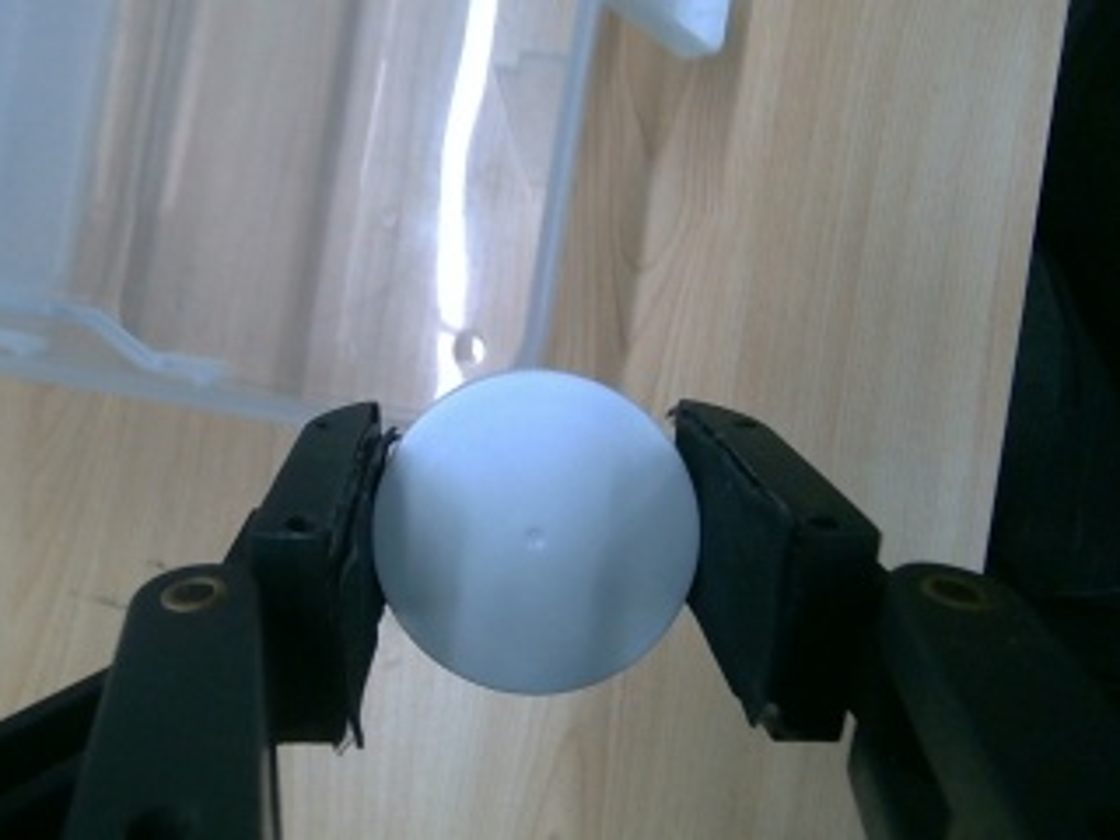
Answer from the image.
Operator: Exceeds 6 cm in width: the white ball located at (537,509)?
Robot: Nope
